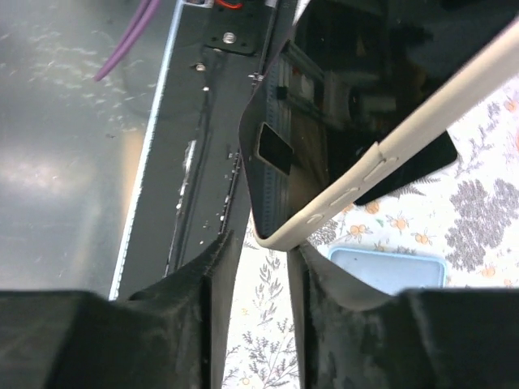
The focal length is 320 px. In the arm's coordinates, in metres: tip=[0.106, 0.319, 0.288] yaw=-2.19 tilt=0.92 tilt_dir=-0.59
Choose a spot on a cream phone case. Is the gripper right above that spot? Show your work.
Cream phone case: at (496, 64)
Spot straight below the gripper: (258, 239)
Error right in the image ≈ 0.049 m
Error up in the image ≈ 0.038 m
Image right, in the arm's axes = (cos(yaw), sin(yaw)) = (cos(-2.19), sin(-2.19)) = (-0.580, -0.814)
Image up, in the arm's axes = (-sin(yaw), cos(yaw)) = (0.814, -0.580)
Move = error right × image right + error up × image up = 0.049 × (-0.580, -0.814) + 0.038 × (0.814, -0.580) = (0.003, -0.062) m
Goal = tip + move = (0.106, 0.319) + (0.003, -0.062) = (0.109, 0.257) m
Length of the move = √(0.003² + (-0.062)²) = 0.062 m
Lined up (within 0.02 m)? 0.062 ≥ 0.02, so no
